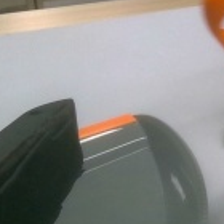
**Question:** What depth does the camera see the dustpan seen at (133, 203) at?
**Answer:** I'd say 21.9 centimeters.

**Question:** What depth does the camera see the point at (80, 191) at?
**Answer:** I'd say 22.6 centimeters.

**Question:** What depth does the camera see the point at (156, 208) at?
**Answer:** I'd say 21.5 centimeters.

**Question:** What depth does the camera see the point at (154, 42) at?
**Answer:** I'd say 38.2 centimeters.

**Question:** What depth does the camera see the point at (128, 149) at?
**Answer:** I'd say 25.2 centimeters.

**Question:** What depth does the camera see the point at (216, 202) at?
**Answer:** I'd say 21.5 centimeters.

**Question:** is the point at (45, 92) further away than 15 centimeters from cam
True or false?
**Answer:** true

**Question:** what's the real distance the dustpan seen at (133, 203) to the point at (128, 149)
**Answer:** 4.4 centimeters or so.

